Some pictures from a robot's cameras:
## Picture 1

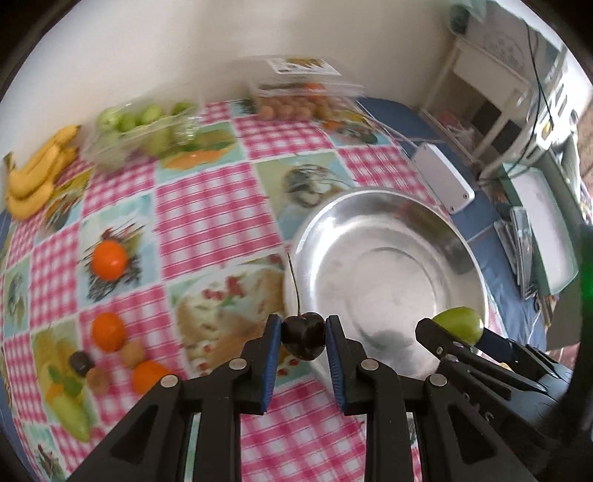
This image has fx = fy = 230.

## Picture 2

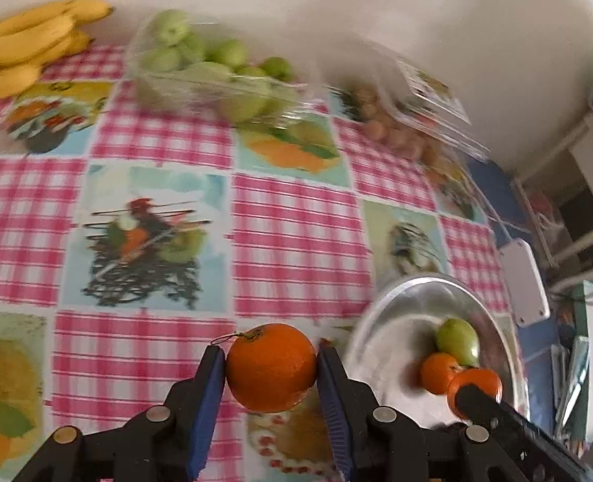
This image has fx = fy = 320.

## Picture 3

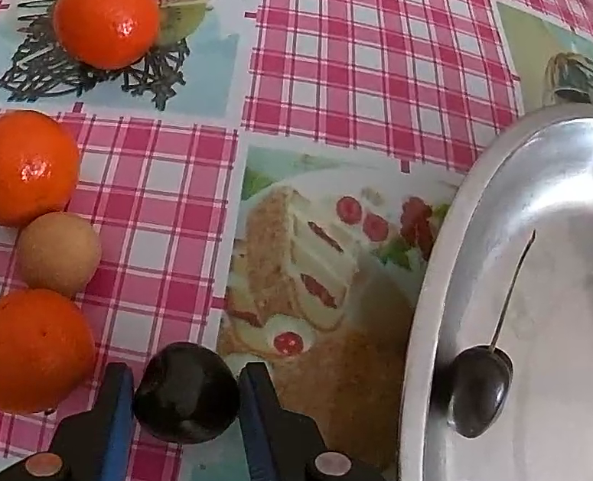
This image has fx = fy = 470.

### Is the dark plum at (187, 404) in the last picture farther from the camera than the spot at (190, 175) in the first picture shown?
no

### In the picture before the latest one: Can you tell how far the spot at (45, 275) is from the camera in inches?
6.3 in

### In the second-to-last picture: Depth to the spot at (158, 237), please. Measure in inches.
8.2 in

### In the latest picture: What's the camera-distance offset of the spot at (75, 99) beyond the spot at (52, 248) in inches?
1.6 in

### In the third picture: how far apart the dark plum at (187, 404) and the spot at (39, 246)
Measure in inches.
2.4 in

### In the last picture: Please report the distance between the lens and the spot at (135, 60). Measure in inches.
6.2 in

